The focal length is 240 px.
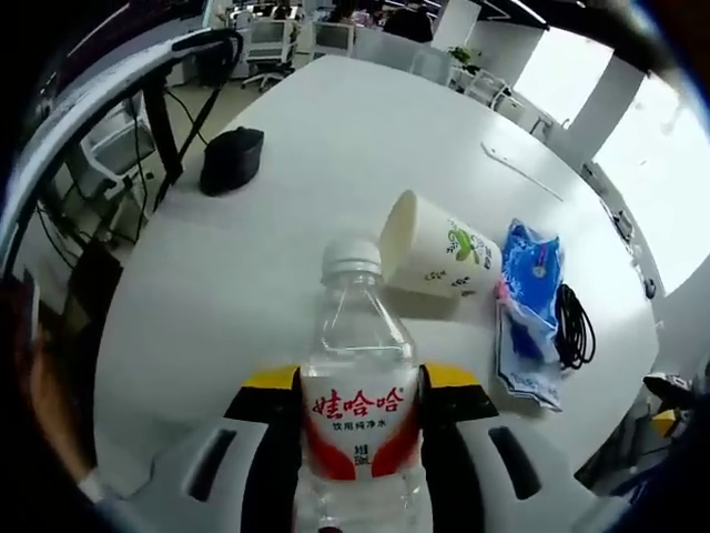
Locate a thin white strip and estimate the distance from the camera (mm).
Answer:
(516, 167), 409 mm

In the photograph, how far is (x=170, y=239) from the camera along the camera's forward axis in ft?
0.490

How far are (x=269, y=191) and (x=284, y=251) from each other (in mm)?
69

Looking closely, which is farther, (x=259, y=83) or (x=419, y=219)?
(x=259, y=83)

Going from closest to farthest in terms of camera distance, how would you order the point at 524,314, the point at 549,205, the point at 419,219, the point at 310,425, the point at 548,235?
the point at 310,425 → the point at 419,219 → the point at 524,314 → the point at 548,235 → the point at 549,205

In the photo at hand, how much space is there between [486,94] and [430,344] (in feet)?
11.793

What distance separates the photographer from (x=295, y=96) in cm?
32.8

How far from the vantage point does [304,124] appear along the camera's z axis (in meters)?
0.275

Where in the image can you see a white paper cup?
(439, 258)

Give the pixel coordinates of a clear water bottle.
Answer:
(358, 376)

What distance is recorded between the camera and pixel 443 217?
0.139 metres

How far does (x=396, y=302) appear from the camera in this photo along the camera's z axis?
173 millimetres

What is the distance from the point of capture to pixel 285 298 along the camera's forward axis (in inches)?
6.08

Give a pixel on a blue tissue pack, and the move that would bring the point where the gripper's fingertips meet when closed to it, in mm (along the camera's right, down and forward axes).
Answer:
[530, 272], offset (178, -42, 73)

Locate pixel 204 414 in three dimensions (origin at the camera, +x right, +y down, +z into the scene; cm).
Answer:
(-9.9, 9.5, 10.0)

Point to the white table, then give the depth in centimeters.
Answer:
(333, 133), 27.4 centimeters

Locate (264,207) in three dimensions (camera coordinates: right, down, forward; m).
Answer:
(-0.085, -0.050, 0.188)

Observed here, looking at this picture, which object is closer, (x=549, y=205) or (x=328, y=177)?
(x=328, y=177)

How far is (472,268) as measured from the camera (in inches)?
5.49

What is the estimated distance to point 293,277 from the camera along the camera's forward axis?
16.4 cm

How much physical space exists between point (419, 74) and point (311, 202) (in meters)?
0.970

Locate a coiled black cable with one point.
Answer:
[576, 328]

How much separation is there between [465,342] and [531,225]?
255 mm
